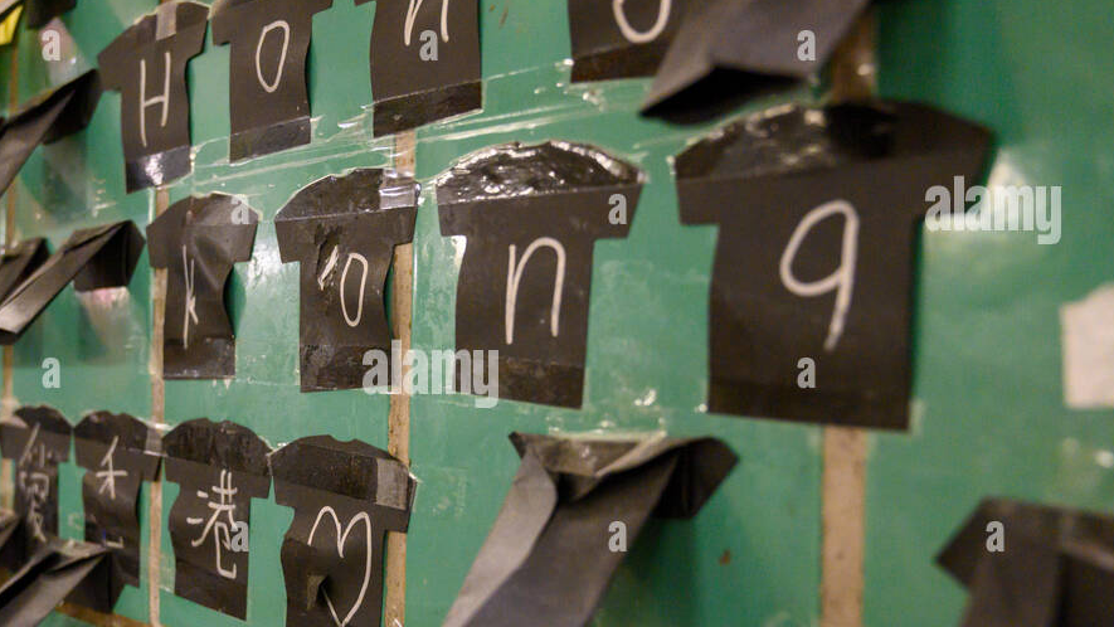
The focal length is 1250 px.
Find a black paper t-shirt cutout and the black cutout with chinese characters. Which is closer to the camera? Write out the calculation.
Black paper t-shirt cutout: at (818, 252), depth ≈ 23.5 cm
Black cutout with chinese characters: at (213, 510), depth ≈ 36.8 cm
Compare the depths: 23.5 < 36.8
Closer to the camera: black paper t-shirt cutout
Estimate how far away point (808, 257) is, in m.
0.236
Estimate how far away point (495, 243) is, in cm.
28.7
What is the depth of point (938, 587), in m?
0.224
